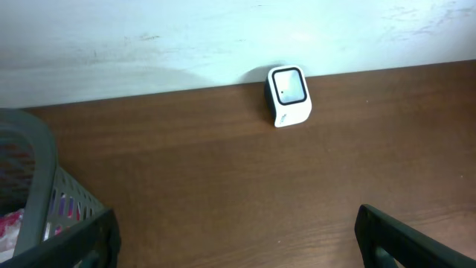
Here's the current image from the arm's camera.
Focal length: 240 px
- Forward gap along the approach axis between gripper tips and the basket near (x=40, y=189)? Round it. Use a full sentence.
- Moving straight along its axis, the tool tip reaches the level of the basket near (x=40, y=189) after 10 cm.
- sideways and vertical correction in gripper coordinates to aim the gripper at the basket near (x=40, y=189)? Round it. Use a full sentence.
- In the gripper frame, pointing the fingers straight at the basket near (x=40, y=189) calls for a shift of 18 cm left and 7 cm down.
